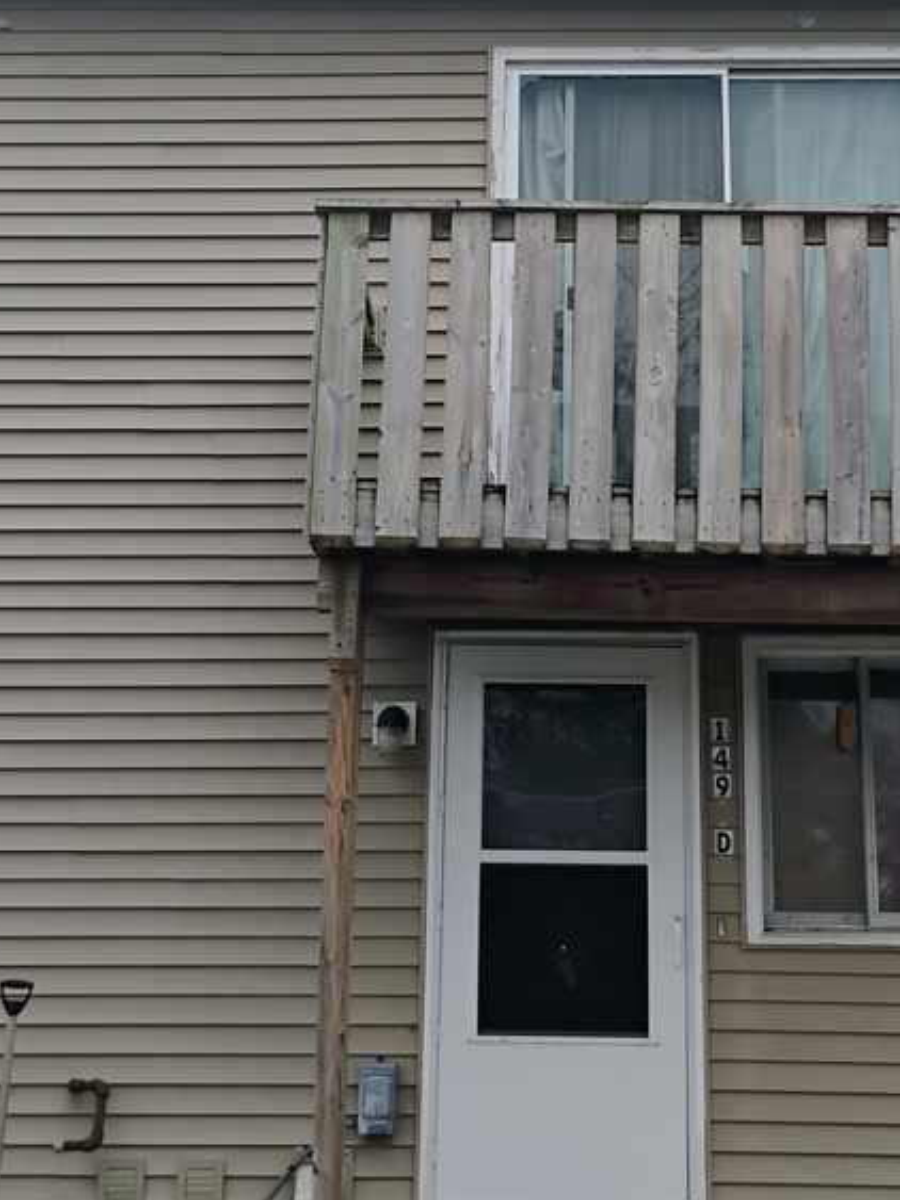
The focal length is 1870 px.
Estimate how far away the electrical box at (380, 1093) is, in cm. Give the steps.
Edge pixels: (379, 1059), (376, 1137)
Physical span ~ 28.0 cm
Apparent span = sqrt((379 - 376)**2 + (1137 - 1059)**2) = 78 px
Depth = focal length * physical span / apparent span = 1870 * 28.0 / 78 = 671.3 cm
